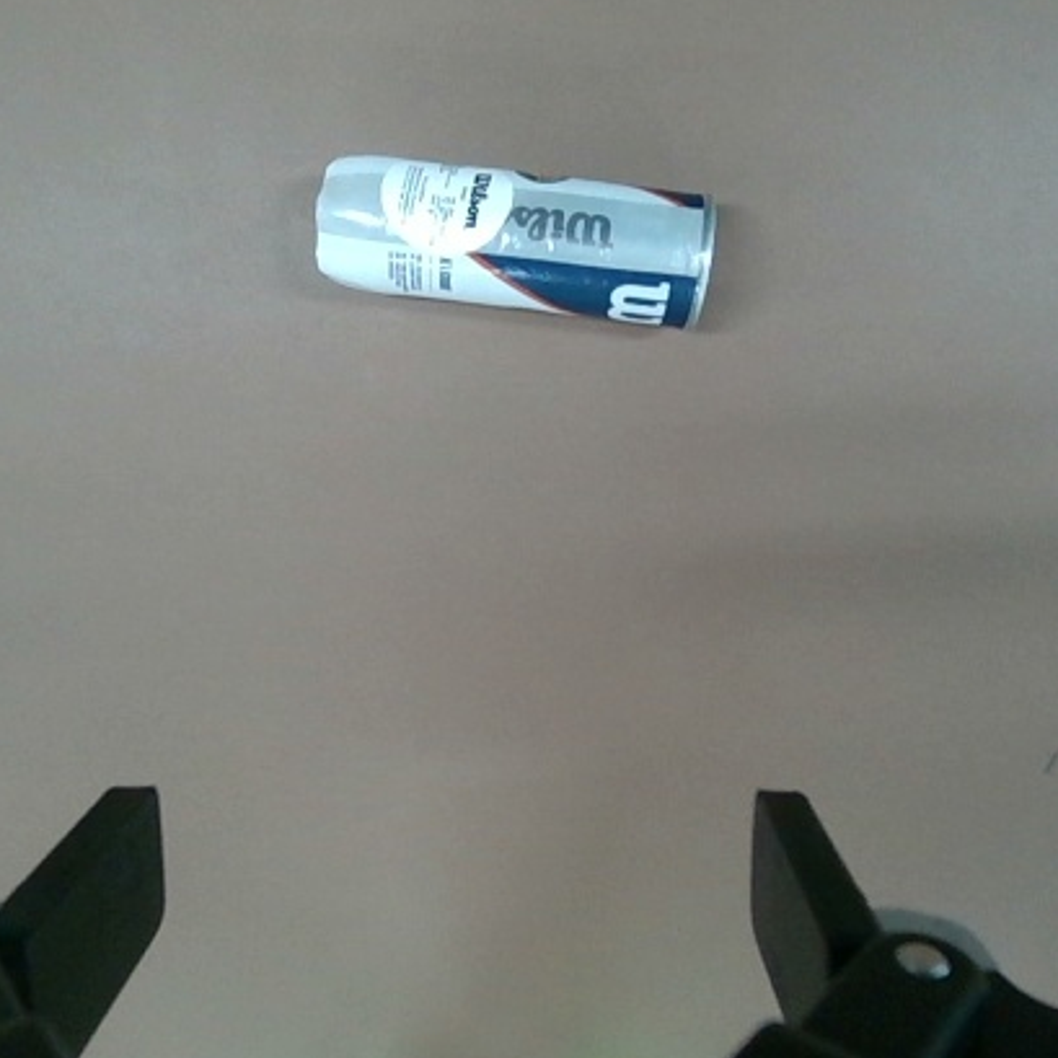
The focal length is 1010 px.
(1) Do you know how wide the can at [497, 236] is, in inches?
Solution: 2.8 inches
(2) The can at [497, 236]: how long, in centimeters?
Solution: 21.1 centimeters or so.
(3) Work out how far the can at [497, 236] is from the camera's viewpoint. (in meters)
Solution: Looks like 0.527 meters.
